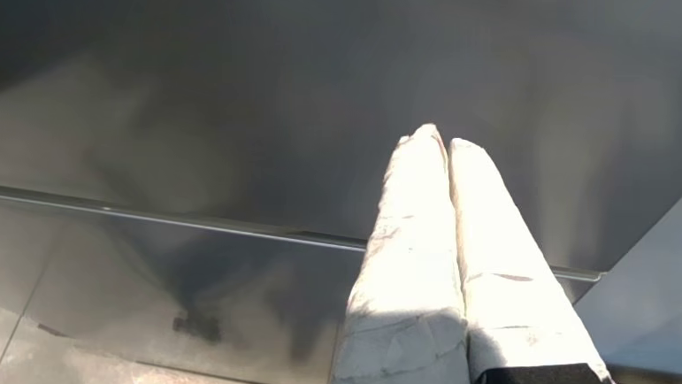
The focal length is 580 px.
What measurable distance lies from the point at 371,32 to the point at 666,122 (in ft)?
0.428

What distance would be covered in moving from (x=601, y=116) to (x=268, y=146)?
0.165 metres

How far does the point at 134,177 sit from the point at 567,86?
0.261 metres

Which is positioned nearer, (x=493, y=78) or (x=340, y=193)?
(x=493, y=78)

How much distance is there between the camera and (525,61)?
0.220 m

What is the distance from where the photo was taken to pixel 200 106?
29.0cm

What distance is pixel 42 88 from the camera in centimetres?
30.3

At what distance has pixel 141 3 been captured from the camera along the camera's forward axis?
23.7 cm

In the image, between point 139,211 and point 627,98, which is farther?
point 139,211

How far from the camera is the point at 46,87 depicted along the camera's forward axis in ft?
0.988

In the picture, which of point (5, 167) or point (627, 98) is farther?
point (5, 167)

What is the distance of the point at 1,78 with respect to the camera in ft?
0.987

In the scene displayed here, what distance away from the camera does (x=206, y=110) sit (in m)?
0.290

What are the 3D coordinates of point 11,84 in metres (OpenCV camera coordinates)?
(-0.166, -0.055, 0.304)

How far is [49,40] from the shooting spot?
0.883 ft

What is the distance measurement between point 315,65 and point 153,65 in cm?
7.8

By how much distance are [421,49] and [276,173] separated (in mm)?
132

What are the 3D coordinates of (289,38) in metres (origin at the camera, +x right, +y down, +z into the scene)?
(-0.020, -0.063, 0.236)

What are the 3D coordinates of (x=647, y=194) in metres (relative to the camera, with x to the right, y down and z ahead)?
(0.154, 0.001, 0.279)

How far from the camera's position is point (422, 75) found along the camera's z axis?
0.239 m

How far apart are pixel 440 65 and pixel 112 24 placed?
139 mm
